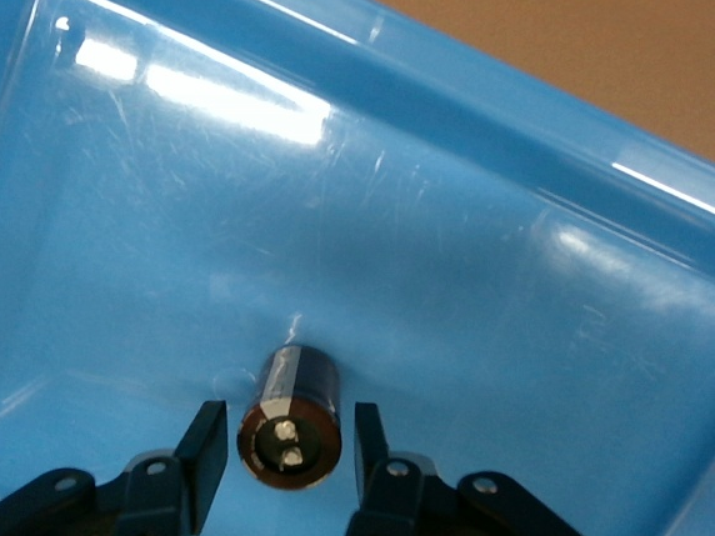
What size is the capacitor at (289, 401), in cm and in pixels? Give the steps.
Actual span ≈ 4.9 cm
Endpoints: (289, 345), (289, 489)
Span in the image = 489 − 345 = 144 px
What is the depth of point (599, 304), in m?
0.170
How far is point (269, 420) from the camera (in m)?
0.139
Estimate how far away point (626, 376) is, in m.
0.174
